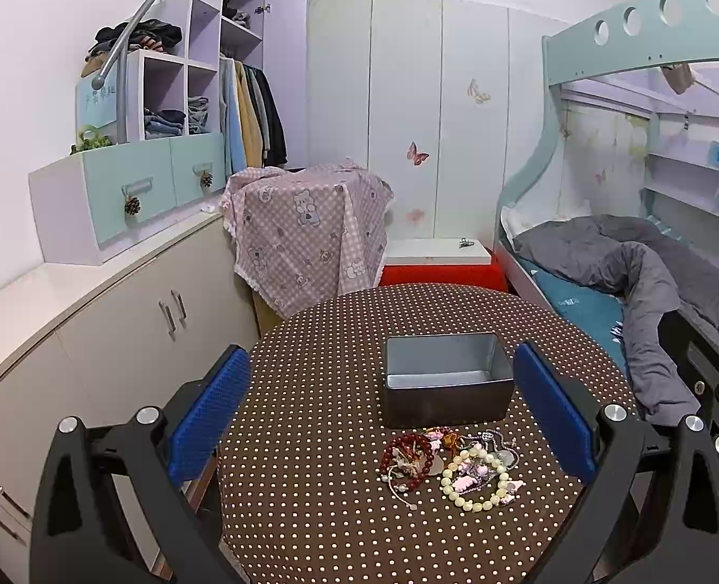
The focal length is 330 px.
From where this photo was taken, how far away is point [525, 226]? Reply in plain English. Point [525, 226] sits about 157.0 cm away.
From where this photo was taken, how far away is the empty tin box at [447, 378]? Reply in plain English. The empty tin box at [447, 378] sits about 41.1 cm away.
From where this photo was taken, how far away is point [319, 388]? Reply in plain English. Point [319, 388] sits about 41.2 cm away.
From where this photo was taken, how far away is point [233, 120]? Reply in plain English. Point [233, 120] sits about 113.6 cm away.
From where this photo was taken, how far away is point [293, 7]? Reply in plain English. Point [293, 7] sits about 123.3 cm away.
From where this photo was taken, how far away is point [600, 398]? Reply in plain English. Point [600, 398] sits about 33.1 cm away.
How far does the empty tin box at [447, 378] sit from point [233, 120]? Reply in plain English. That's roughly 125.2 cm.
